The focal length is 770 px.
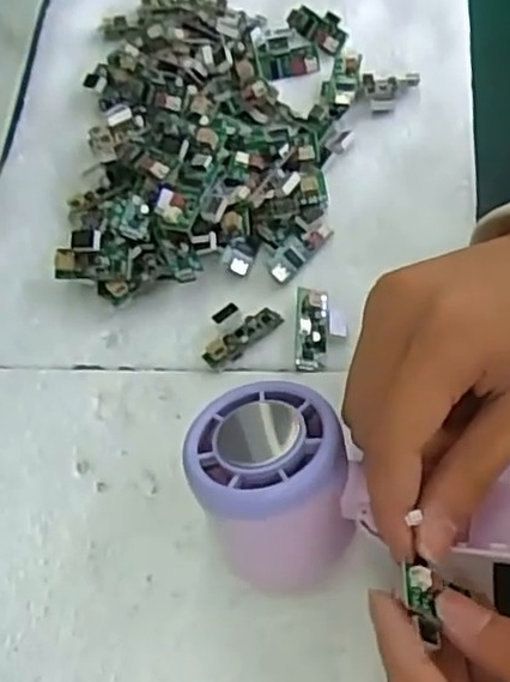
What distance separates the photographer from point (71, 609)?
1.001 feet

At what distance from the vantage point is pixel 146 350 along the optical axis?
36.5 cm

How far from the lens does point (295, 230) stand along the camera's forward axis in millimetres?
370

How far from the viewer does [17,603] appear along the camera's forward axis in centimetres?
31.0

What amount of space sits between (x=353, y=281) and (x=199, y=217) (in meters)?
0.077

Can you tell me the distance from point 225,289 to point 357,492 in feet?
0.443

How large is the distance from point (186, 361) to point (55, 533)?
0.308 feet

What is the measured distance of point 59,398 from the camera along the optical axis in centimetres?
35.7

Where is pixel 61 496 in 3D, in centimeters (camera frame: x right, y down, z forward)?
(-8.1, 6.7, 33.1)

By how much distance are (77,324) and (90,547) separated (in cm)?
10.9

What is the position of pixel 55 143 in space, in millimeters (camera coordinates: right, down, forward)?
(-106, -105, 433)

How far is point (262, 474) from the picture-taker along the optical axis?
25.6 centimetres

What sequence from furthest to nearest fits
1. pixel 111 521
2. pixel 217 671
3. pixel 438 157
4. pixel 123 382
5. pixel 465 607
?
pixel 438 157, pixel 123 382, pixel 111 521, pixel 217 671, pixel 465 607

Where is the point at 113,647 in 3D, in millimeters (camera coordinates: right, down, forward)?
(-54, 119, 295)

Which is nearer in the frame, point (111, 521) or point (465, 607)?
point (465, 607)

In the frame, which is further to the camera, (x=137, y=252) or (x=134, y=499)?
(x=137, y=252)

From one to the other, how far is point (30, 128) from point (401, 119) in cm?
20.4

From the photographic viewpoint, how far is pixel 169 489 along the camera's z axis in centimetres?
32.5

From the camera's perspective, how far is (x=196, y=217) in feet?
1.161

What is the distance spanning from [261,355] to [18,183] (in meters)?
0.170

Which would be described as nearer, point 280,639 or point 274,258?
point 280,639

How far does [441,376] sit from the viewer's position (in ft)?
0.759

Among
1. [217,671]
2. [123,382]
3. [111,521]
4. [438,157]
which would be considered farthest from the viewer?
[438,157]
